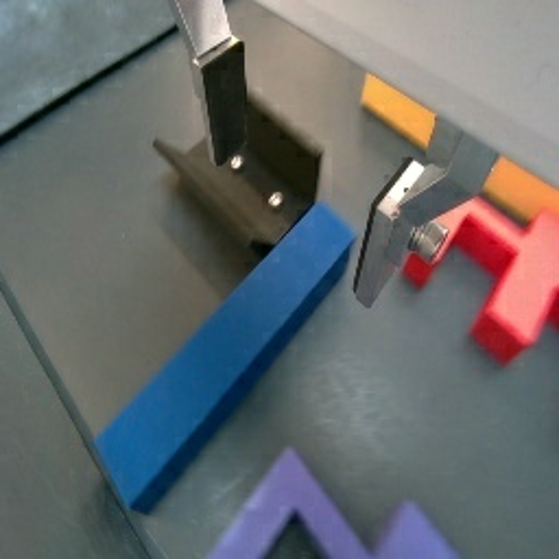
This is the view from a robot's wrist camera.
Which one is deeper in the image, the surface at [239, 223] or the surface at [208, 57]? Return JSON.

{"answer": "surface at [239, 223]"}

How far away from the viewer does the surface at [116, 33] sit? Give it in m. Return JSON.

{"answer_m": 0.388}

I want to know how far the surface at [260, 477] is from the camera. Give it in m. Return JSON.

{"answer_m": 0.222}

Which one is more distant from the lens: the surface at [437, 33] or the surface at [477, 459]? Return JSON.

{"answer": "surface at [477, 459]"}

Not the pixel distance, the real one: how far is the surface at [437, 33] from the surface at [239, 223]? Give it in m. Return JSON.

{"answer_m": 0.206}

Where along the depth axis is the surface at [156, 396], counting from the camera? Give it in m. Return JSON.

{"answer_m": 0.205}

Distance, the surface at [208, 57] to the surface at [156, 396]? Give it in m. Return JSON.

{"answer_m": 0.145}

